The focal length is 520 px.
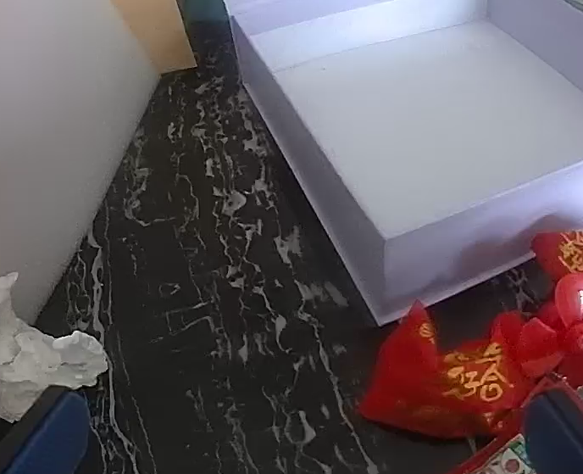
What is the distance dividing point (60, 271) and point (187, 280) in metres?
0.079

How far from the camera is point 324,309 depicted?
246 millimetres

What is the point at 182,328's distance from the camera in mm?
250

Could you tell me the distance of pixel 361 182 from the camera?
11.56 inches

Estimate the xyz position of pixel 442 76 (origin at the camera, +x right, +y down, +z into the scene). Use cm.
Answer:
(10.8, -11.5, 35.0)

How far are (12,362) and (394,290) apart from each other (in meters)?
0.179

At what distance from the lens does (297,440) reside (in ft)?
0.678

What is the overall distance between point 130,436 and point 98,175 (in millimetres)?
170

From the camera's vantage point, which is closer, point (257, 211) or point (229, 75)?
point (257, 211)

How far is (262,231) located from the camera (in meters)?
0.283

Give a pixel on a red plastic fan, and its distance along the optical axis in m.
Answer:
[573, 323], 0.190 m

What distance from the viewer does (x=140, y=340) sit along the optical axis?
0.813 feet

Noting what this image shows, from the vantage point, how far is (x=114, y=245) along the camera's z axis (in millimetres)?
291

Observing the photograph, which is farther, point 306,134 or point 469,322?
point 306,134

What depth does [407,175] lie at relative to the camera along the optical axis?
0.294m

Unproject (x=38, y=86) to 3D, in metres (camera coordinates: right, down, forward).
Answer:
(-0.147, -0.086, 0.268)

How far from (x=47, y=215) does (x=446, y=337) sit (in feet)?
0.721

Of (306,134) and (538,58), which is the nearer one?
(306,134)
